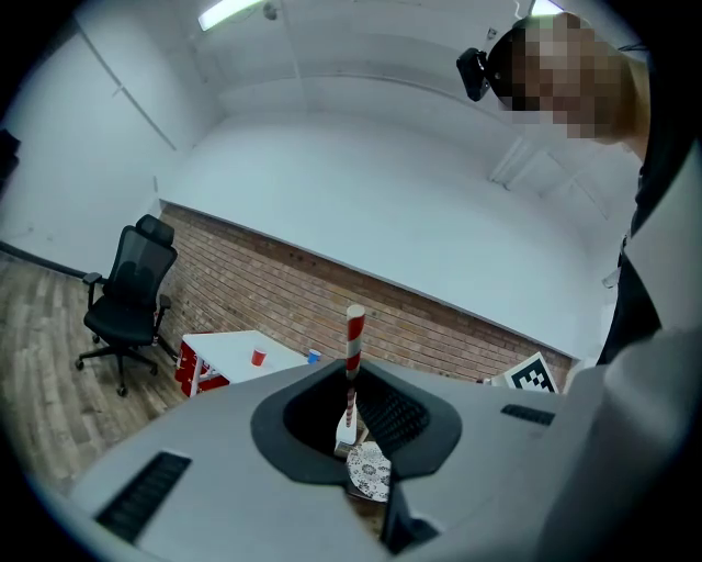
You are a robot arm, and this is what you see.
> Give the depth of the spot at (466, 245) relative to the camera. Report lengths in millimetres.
I'd estimate 1087 millimetres.
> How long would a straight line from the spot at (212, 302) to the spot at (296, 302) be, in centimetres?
The distance is about 80.4 centimetres.
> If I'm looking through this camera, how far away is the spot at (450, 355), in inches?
The camera is 41.8 inches from the spot at (450, 355).
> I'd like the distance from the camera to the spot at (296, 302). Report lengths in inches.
The spot at (296, 302) sits about 46.3 inches away.
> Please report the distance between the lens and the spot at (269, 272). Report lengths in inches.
Its depth is about 48.6 inches.
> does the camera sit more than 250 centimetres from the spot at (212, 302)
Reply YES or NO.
NO
